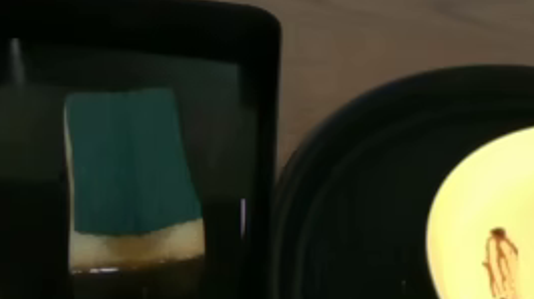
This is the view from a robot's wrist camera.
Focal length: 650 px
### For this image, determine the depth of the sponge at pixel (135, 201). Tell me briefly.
In this image, the depth of the sponge at pixel (135, 201) is roughly 0.275 m.

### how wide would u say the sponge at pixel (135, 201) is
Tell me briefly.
The sponge at pixel (135, 201) is roughly 0.050 m across.

